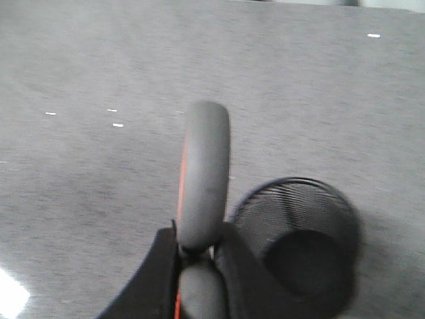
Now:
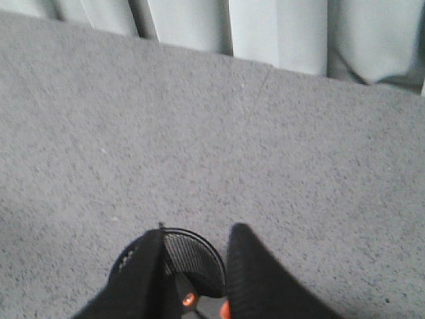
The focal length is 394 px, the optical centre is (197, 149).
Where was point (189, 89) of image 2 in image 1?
[309, 45]
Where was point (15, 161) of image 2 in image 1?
[138, 126]
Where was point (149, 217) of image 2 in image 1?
[267, 176]
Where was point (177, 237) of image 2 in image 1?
[302, 182]
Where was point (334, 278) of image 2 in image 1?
out of view
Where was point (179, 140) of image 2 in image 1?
[299, 98]
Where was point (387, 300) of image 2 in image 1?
out of view
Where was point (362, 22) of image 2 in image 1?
out of view
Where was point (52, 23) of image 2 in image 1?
[170, 0]
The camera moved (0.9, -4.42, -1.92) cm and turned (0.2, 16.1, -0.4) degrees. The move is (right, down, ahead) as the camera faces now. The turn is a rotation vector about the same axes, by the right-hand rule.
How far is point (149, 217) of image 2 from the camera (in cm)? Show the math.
In image 1: (267, 176)
Lens distortion: small
Without the rotation = (267, 176) rotated by (-0.2, -16.1, 0.4) degrees = (155, 177)
Parallax in y = 177 - 217 = -40 px
Pixels from centre = 177 - 149 = 28 px
Depth = (focal length * move down - pixels from centre * move ahead) / parallax = (394 * (-4.42) - 28 * (-1.92)) / (-40) = (-1741.48 - (-53.76)) / (-40) = -1687.72 / (-40) = 42.2 cm
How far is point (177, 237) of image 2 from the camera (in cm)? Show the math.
In image 1: (302, 182)
Lens distortion: small
Without the rotation = (302, 182) rotated by (-0.2, -16.1, 0.4) degrees = (189, 183)
Parallax in y = 183 - 237 = -54 px
Pixels from centre = 183 - 149 = 34 px
Depth = (focal length * move down - pixels from centre * move ahead) / parallax = (394 * (-4.42) - 34 * (-1.92)) / (-54) = (-1741.48 - (-65.28)) / (-54) = -1676.2 / (-54) = 31.0 cm
